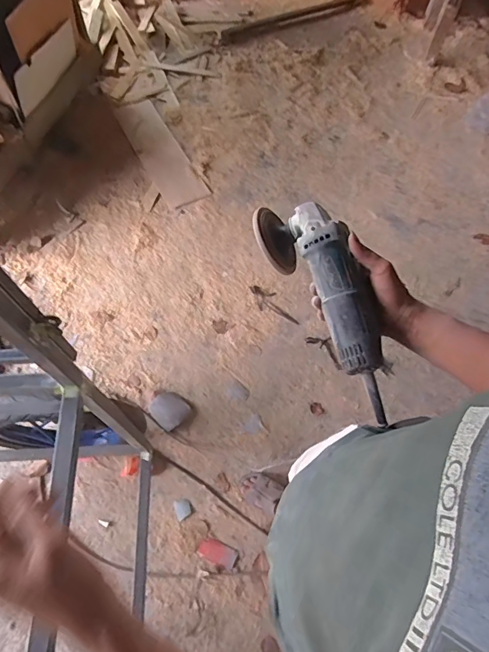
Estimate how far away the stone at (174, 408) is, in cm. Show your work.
Endpoints: (155, 394), (185, 423)
Real span ≈ 15.2 cm
Apparent span = √((185 - 155)² + (423 - 394)²) = 42 px
Focal length ≈ 430 px
Distance = focal length × real span / apparent span = 430 × 15.2 / 42 = 155.6 cm
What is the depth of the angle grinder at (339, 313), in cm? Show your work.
Endpoints: (252, 221), (387, 422)
Real span ≈ 32.7 cm
Apparent span = √((387 - 252)² + (422 - 221)²) = 242 px
Distance = focal length × real span / apparent span = 430 × 32.7 / 242 = 58.1 cm
